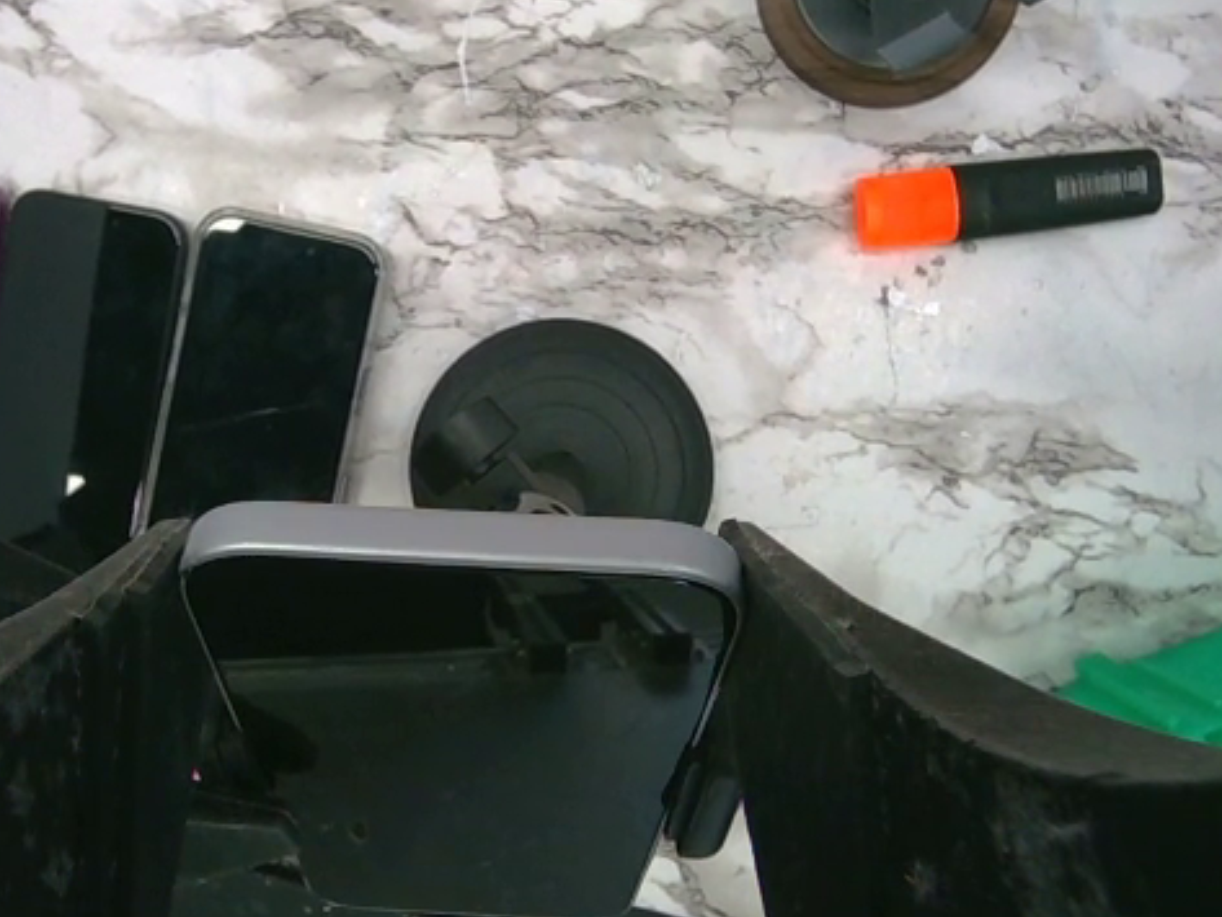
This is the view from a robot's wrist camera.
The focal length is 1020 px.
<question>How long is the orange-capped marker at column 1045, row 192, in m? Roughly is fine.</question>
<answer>0.11 meters</answer>
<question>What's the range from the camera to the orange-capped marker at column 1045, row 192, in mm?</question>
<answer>353 millimeters</answer>
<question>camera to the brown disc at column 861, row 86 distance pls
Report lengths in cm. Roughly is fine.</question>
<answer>37 centimeters</answer>
